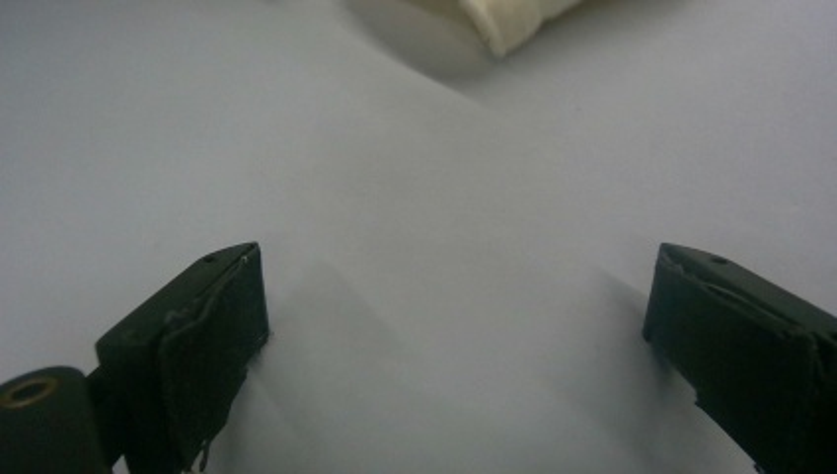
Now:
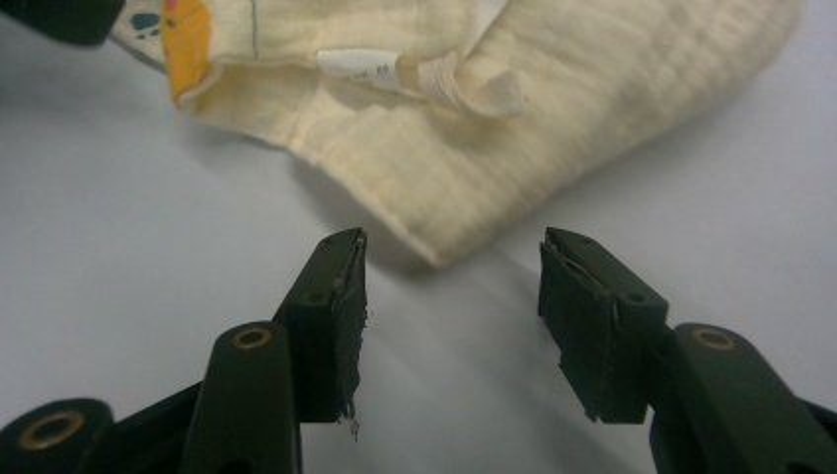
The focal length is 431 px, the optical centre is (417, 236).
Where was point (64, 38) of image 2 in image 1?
moved
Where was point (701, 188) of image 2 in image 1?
[710, 39]
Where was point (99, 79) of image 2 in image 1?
out of view
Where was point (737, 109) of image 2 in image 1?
out of view
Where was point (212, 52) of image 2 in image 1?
out of view
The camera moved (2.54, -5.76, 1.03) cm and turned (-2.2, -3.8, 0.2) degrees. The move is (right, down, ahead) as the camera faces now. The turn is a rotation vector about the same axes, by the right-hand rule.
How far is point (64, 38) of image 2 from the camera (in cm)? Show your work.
Same point in image 1: it moved, so can't triangulate
Estimated depth ≈ 12.2 cm
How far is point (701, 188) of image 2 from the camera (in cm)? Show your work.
Same point in image 1: (710, 39)
Lens distortion: small
Corrected for the turn = (710, 39) rotated by (2.2, 3.8, -0.2) degrees = (759, 7)
Shift in y = 7 - 188 = -181 px
Pixels from centre = 7 - 236 = -229 px
Depth = (focal length × move down - pixels from centre × move ahead) / shift = (431 × (-5.76) - (-229) × 1.03) / (-181) = (-2482.56 - (-235.87)) / (-181) = -2246.69 / (-181) = 12.4 cm
